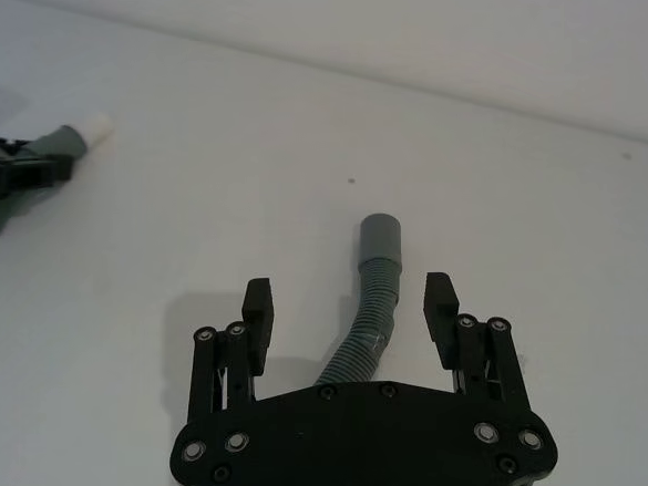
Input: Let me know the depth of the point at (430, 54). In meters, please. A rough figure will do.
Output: 0.36 metres
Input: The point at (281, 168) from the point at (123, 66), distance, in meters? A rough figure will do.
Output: 0.20 metres
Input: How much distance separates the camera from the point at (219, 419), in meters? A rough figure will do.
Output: 0.11 metres
